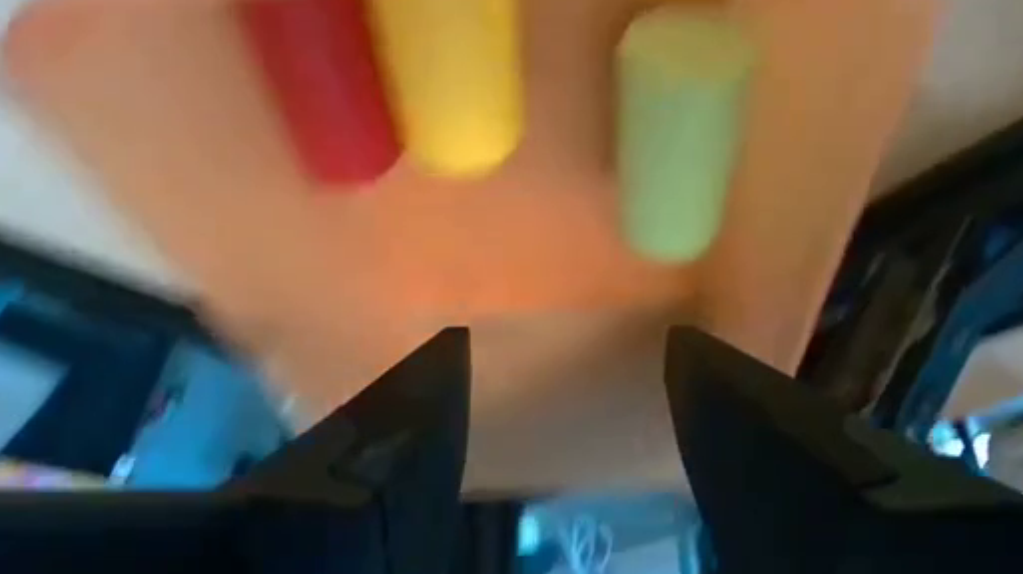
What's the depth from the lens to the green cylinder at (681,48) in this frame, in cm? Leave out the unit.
13.3
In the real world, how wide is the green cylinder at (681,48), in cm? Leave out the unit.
2.6
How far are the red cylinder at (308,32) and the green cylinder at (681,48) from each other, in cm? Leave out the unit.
7.4
